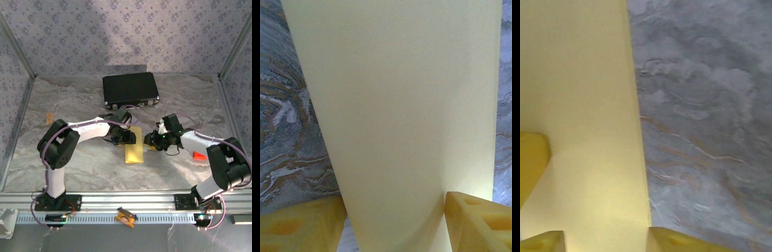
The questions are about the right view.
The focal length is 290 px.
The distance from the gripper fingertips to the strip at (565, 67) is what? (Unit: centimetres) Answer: around 7.3 cm
